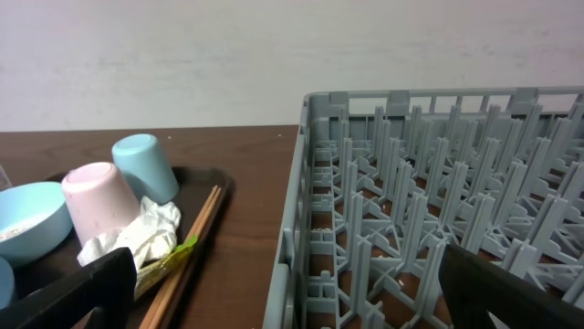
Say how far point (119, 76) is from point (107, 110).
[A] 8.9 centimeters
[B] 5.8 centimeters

[A] 8.9 centimeters

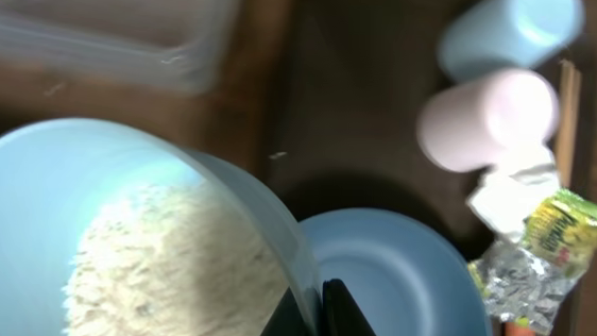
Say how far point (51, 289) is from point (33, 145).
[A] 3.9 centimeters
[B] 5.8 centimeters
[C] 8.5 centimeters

[B] 5.8 centimeters

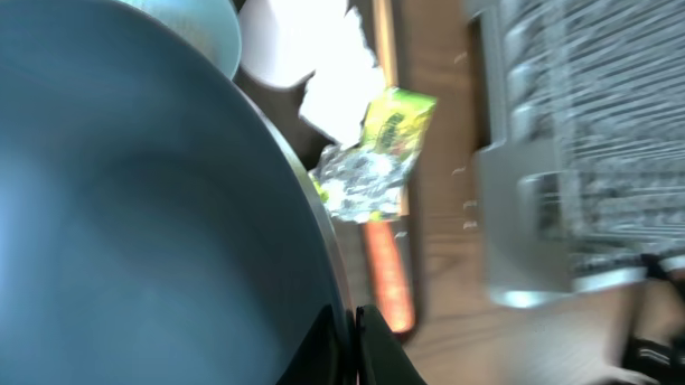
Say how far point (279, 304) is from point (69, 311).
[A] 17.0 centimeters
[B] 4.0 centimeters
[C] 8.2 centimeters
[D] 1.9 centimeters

[C] 8.2 centimeters

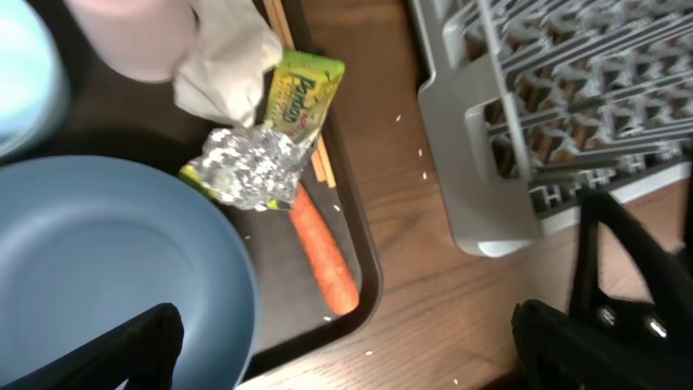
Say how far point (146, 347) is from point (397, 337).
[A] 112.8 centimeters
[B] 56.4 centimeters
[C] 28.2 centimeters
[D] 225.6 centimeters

[C] 28.2 centimeters

